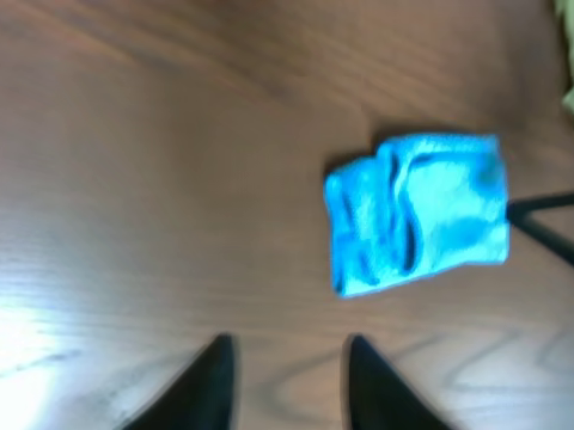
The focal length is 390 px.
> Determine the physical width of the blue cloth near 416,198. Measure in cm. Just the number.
10.9
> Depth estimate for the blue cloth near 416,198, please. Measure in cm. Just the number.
29.7
